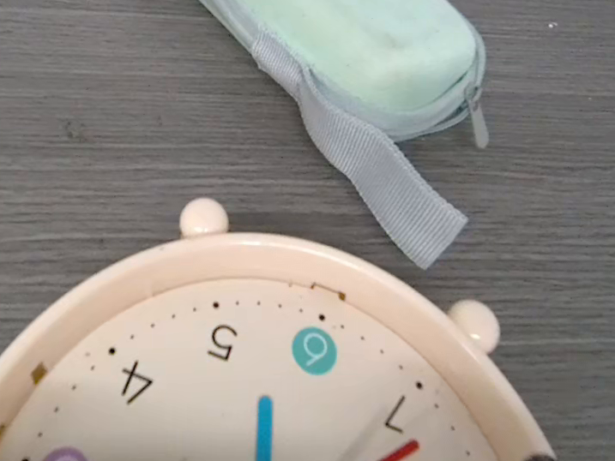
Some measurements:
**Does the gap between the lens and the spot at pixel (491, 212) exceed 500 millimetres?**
no

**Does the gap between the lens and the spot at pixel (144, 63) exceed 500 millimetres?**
no

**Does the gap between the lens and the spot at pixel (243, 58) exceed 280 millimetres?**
no

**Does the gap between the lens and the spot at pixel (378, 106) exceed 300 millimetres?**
no

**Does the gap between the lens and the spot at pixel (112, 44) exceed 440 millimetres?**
no

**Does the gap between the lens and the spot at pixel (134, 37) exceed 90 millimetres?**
yes

